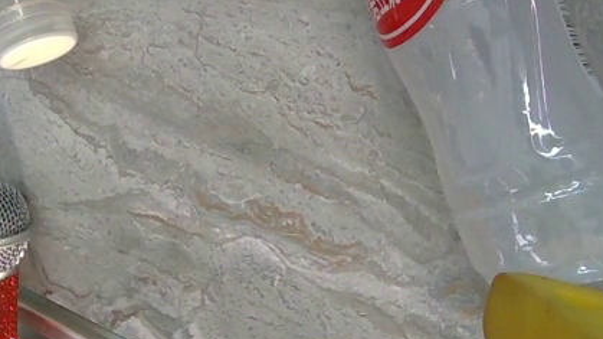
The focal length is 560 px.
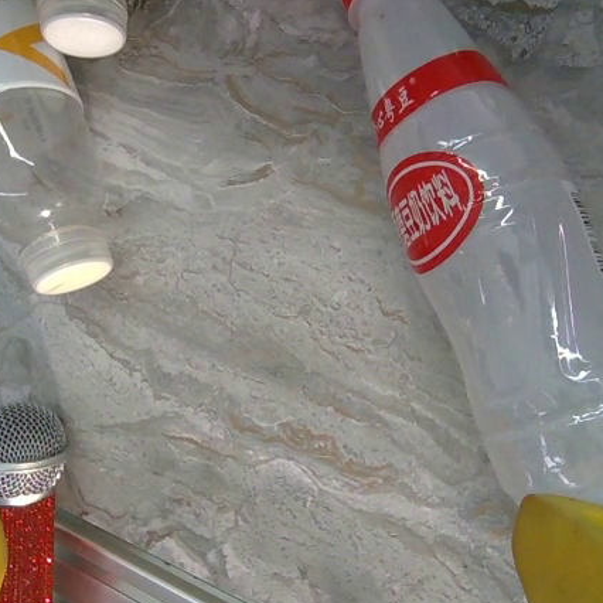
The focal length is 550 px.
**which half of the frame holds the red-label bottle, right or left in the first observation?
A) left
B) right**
B) right

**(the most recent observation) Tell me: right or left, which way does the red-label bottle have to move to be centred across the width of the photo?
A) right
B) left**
B) left

